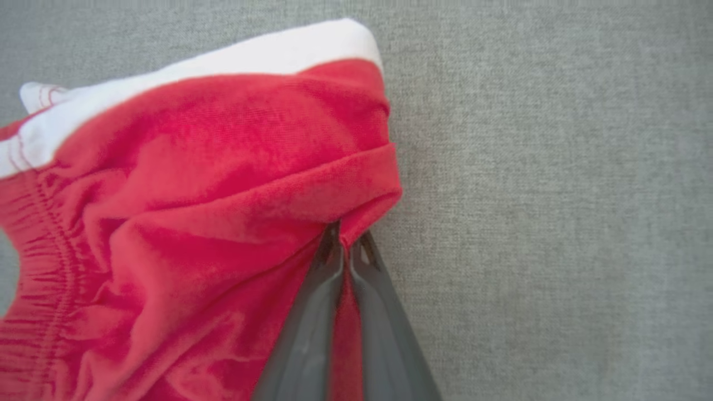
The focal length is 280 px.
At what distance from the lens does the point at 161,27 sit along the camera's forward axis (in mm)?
124

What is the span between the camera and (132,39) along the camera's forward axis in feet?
0.413

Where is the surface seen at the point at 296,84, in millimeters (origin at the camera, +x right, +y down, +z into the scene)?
(-15, -28, 67)

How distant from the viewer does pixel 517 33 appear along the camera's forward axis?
9.9 cm

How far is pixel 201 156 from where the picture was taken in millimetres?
69

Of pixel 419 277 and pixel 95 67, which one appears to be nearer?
pixel 419 277

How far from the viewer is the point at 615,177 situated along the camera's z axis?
0.090 metres

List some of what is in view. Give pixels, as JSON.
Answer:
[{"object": "red cloth", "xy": [194, 212]}]

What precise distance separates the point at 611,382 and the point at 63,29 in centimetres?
29.4

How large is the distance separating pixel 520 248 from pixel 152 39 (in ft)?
0.591

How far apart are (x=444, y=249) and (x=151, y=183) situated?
93 mm

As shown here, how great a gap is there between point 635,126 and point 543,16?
0.168 feet

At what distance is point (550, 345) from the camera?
0.091 metres

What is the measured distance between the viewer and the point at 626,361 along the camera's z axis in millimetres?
88

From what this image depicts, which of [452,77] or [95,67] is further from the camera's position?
[95,67]

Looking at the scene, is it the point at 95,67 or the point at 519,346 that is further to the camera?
the point at 95,67

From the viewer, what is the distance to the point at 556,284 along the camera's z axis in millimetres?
92

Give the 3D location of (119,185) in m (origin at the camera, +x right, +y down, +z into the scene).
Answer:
(-0.071, -0.004, 0.080)
